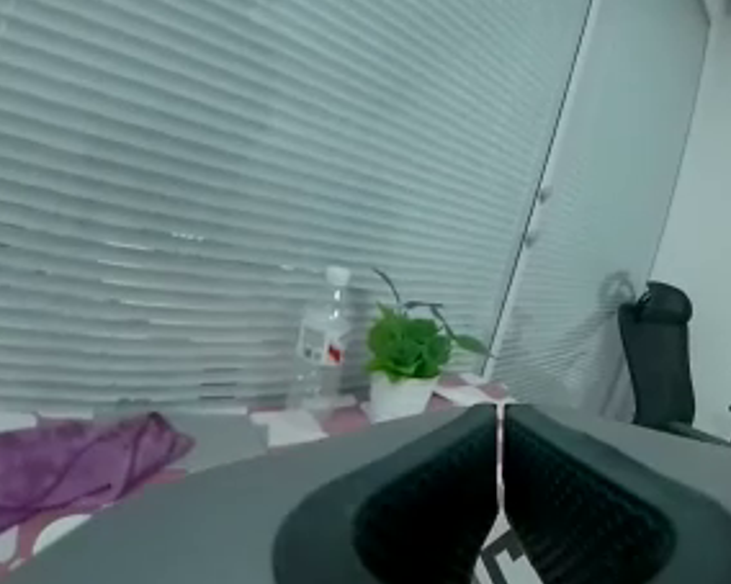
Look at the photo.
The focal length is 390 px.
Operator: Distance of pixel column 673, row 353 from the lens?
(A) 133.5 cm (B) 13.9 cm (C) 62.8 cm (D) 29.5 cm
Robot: A
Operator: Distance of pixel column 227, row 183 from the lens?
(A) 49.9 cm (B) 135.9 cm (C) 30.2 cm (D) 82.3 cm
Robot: A
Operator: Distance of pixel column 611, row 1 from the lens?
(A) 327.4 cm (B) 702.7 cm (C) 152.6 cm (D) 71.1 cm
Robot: D
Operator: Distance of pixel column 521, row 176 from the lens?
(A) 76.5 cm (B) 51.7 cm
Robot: A
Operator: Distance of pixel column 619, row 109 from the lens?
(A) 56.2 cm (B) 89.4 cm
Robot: B
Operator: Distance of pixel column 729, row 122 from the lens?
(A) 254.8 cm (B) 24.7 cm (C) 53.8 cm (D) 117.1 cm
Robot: D
